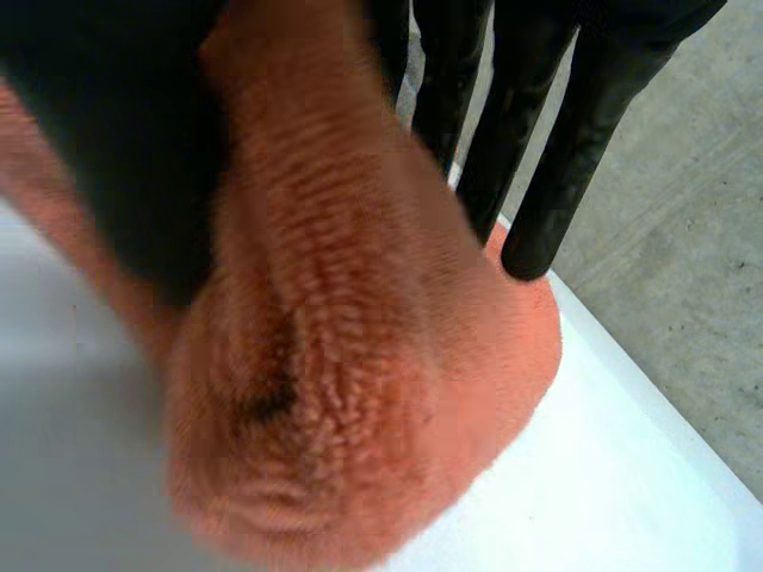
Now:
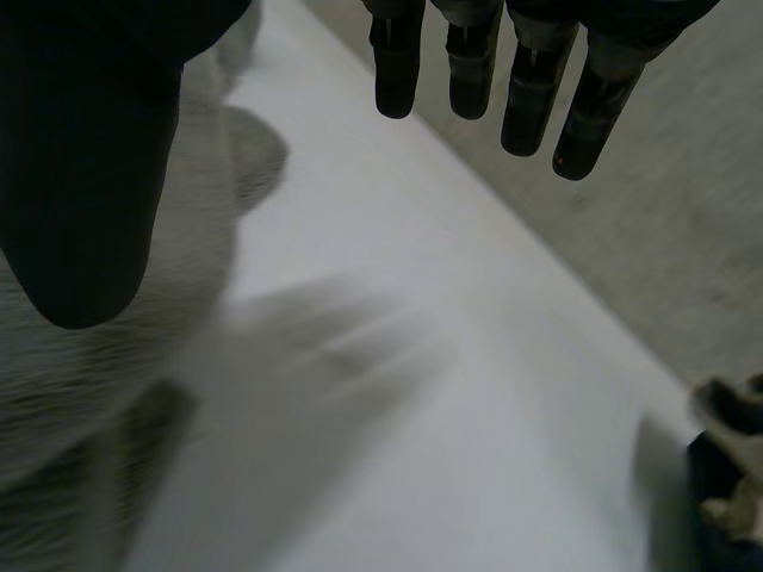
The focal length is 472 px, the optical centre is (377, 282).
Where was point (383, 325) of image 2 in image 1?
out of view
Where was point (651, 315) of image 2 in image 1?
out of view
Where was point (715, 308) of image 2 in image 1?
out of view
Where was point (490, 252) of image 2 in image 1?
[682, 471]
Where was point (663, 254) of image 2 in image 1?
out of view
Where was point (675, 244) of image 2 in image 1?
out of view
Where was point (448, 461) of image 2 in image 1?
out of view
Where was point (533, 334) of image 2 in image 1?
out of view
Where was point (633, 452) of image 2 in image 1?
out of view
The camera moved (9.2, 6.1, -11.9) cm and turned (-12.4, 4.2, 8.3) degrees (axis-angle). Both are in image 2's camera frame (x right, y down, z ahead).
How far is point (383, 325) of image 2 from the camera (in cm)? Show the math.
Match in image 1: out of view, so can't triangulate
Estimated depth ≈ 29.0 cm
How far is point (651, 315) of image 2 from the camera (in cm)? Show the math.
Match in image 1: out of view, so can't triangulate
Estimated depth ≈ 61.3 cm
